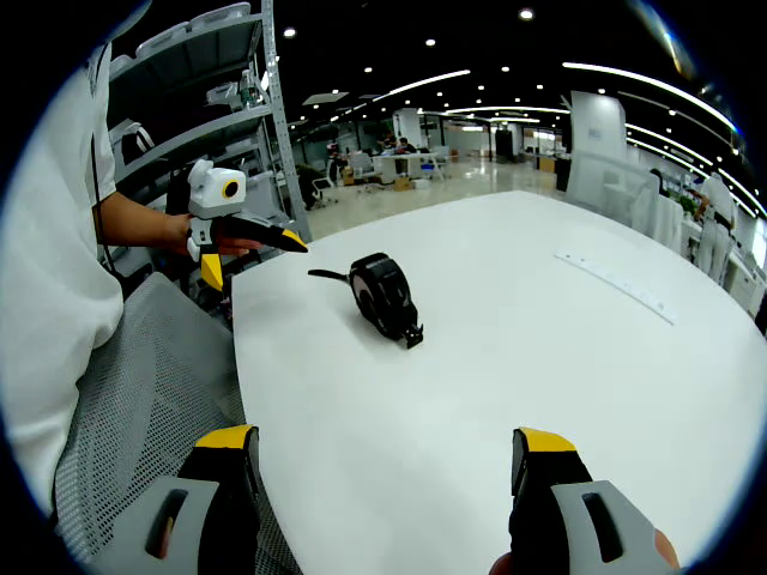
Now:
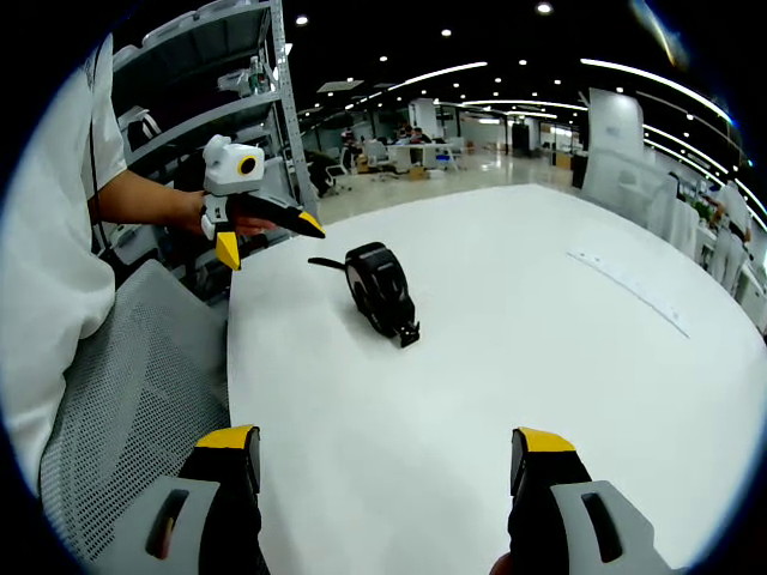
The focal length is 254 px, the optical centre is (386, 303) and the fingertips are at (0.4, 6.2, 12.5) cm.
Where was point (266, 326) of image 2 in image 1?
[271, 334]
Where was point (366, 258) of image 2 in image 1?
[372, 267]
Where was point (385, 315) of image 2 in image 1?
[390, 320]
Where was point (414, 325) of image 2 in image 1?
[417, 328]
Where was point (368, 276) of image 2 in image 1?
[375, 284]
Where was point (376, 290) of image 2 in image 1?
[383, 297]
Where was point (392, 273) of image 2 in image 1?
[396, 281]
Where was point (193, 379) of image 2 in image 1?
[202, 389]
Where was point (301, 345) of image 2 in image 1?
[310, 351]
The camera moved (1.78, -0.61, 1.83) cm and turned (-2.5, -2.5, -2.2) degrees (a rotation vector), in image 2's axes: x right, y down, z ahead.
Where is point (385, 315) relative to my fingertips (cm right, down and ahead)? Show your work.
In image 1: (390, 320)
Lens distortion: small
Corrected for the turn = (390, 320) rotated by (2.5, 2.5, 2.2) degrees = (401, 309)
Parallax in x = 401 - 385 = 16 px
Pixels from centre = 401 - 386 = 15 px
Depth = (focal length * move right - pixels from centre * move ahead) / parallax = (254 * 1.78 - 15 * 1.83) / 16 = (452.12 - 27.45) / 16 = 424.67 / 16 = 26.5 cm
Right of the camera = (x - centre x) * depth / focal length = (385 - 386) * 26.5 / 254 = -0.1 cm
Down from the camera = (y - centre y) * depth / focal length = (315 - 303) * 26.5 / 254 = 1.3 cm
From the fingertips = (right, down, depth) - fingertips = (-0.1, 1.3, 26.5) - (0.4, 6.2, 12.5) = (-0.5, -4.9, 14.0) cm
Is that point where the fingertips would close? no
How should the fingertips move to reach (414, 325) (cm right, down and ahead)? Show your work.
In image 1: (417, 328)
Lens distortion: too large to triangulate
Depth by eye ≈ 26.7 cm
Right of the camera = (x - centre x) * depth / focal length = (414 - 386) * 26.7 / 254 = 2.9 cm
Down from the camera = (y - centre y) * depth / focal length = (325 - 303) * 26.7 / 254 = 2.3 cm
From the fingertips = (right, down, depth) - fingertips = (2.9, 2.3, 26.7) - (0.4, 6.2, 12.5) = (2.5, -3.9, 14.2) cm
Is that point where the fingertips would close? no
